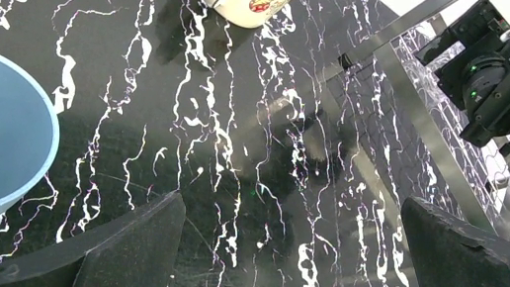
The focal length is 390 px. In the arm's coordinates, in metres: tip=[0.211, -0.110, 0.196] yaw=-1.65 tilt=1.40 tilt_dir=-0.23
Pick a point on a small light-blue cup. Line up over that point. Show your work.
Small light-blue cup: at (18, 119)
Where the gripper would land: (119, 275)
Offset right in the image ≈ -0.091 m
Offset up in the image ≈ 0.056 m
Image right, in the arm's axes = (cos(yaw), sin(yaw)) = (cos(-1.65), sin(-1.65)) = (-0.079, -0.997)
Image up, in the arm's axes = (-sin(yaw), cos(yaw)) = (0.997, -0.079)
Move = offset right × image right + offset up × image up = -0.091 × (-0.079, -0.997) + 0.056 × (0.997, -0.079) = (0.063, 0.086) m
Target = tip + move = (0.211, -0.110) + (0.063, 0.086) = (0.274, -0.024) m
Distance to move = √(0.063² + 0.086²) = 0.107 m
Lined up before moving (within 0.02 m)? 0.107 ≥ 0.02, so no
